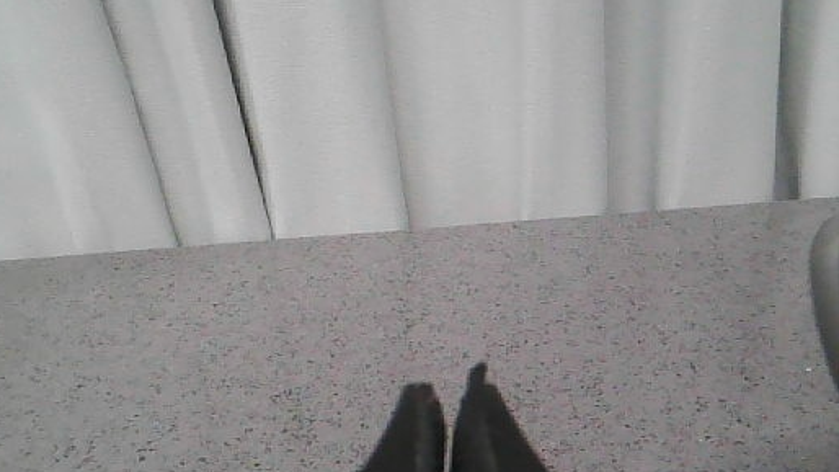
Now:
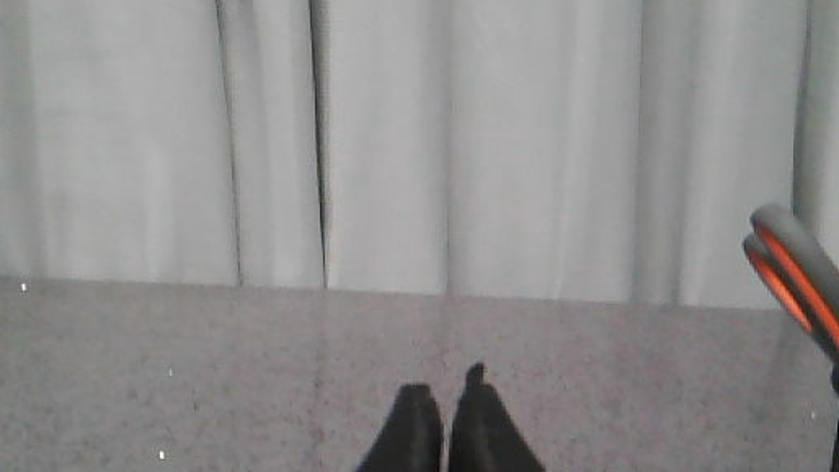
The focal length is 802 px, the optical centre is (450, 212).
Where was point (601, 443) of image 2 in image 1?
[585, 442]
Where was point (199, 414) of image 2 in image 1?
[144, 457]
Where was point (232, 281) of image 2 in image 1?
[167, 241]
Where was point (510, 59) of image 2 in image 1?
out of view
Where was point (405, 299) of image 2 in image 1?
[362, 242]
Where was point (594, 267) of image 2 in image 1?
[566, 180]
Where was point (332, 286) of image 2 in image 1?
[279, 235]
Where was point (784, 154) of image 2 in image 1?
[773, 32]
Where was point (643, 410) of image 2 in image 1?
[628, 382]
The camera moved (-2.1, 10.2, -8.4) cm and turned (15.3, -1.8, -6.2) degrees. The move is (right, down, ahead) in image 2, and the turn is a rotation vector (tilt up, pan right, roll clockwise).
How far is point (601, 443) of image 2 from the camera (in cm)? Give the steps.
Match in image 1: (585, 442)
Lens distortion: small
Corrected for the turn = (585, 442) rotated by (-15.3, 1.8, 6.2) degrees = (588, 719)
Parallax in y = 719 - 443 = 276 px
Pixels from centre = 719 - 212 = 507 px
Depth = (focal length × move down - pixels from centre × move ahead) / parallax = (802 × 10.2 - 507 × (-8.4)) / 276 = (8180.4 - (-4258.8)) / 276 = 12439.2 / 276 = 45.1 cm
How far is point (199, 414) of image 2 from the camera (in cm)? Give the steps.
Match in image 1: (144, 457)
Lens distortion: small
Corrected for the turn = (144, 457) rotated by (-15.3, 1.8, 6.2) degrees = (97, 674)
Parallax in y = 674 - 414 = 260 px
Pixels from centre = 674 - 212 = 462 px
Depth = (focal length × move down - pixels from centre × move ahead) / parallax = (802 × 10.2 - 462 × (-8.4)) / 260 = (8180.4 - (-3880.8)) / 260 = 12061.2 / 260 = 46.4 cm
